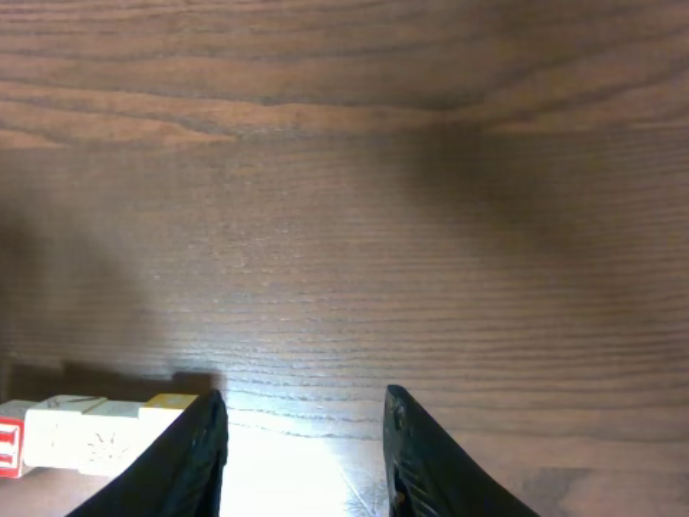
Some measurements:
> So how far away from us is point (178,410) in this picture in centimetres? Tell me briefly.
It's about 22.9 centimeters away.
> So how far away from us is point (441,325) in this picture in centimetres? Tell me briefly.
It's about 26.0 centimeters away.
> So how far away from us is point (615,480) in this picture in centimetres? Tell me briefly.
It's about 25.9 centimeters away.
> So how far away from us is point (513,264) in this picture in centimetres? Tell me briefly.
It's about 26.2 centimeters away.
